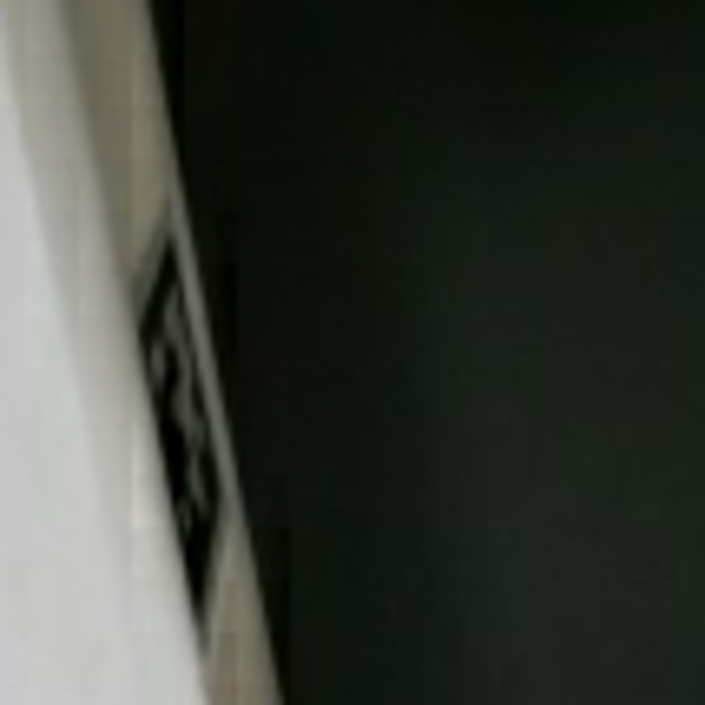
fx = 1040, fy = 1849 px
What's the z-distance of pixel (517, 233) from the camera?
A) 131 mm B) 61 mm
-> A)
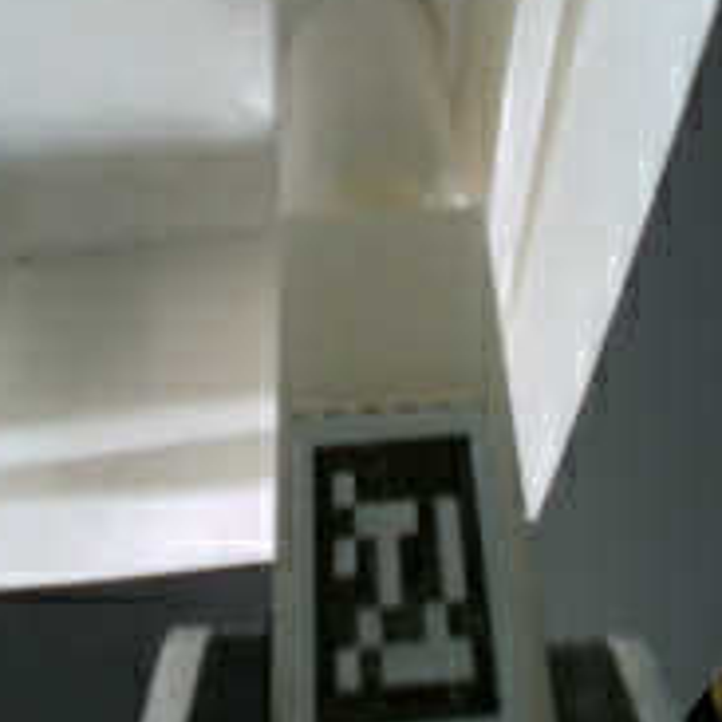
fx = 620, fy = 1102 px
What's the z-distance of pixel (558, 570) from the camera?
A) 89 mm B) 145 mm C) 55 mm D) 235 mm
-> D)
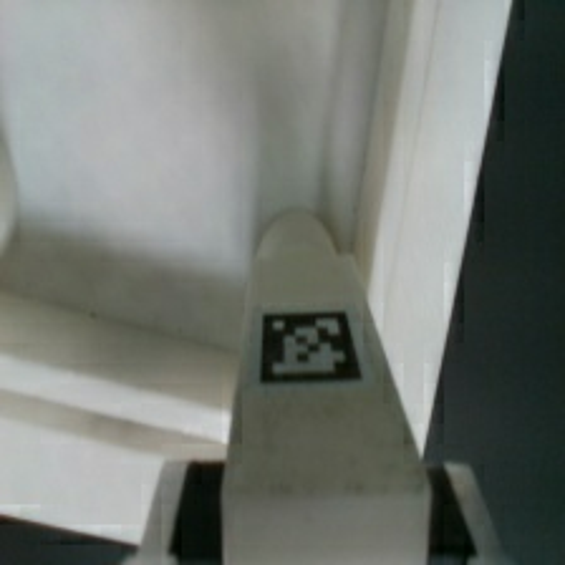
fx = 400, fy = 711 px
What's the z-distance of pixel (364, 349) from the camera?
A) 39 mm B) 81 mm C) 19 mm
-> B)
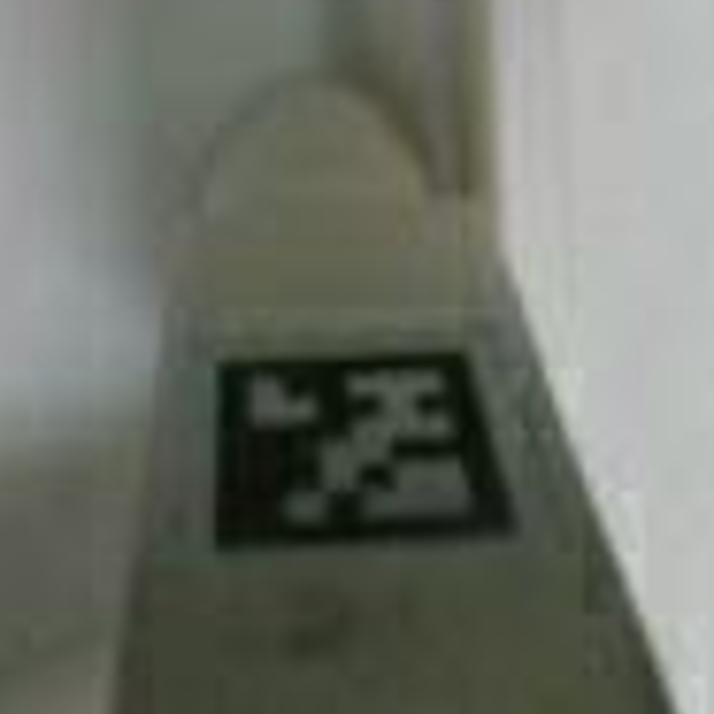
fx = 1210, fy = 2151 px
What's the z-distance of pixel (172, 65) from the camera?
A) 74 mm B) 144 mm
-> B)
